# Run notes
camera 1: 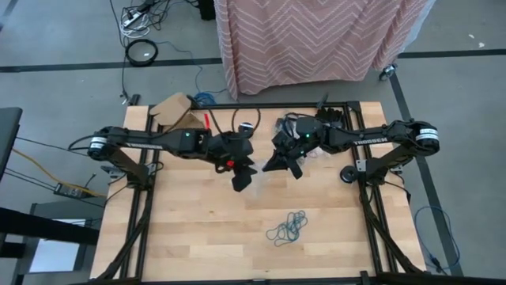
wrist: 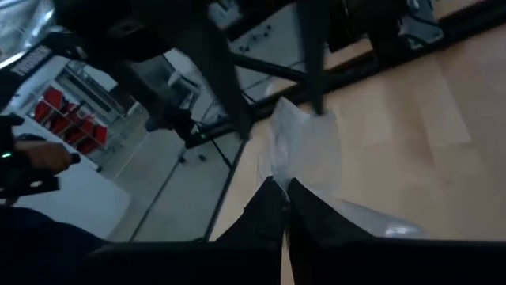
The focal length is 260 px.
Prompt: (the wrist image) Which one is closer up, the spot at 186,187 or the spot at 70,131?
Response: the spot at 186,187

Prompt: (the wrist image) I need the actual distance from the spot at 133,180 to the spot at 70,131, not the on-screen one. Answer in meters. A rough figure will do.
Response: 1.3 metres

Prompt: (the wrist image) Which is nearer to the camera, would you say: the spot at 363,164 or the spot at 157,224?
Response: the spot at 363,164

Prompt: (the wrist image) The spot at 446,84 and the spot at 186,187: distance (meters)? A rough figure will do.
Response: 2.1 metres

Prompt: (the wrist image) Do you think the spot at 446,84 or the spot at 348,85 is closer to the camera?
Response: the spot at 446,84

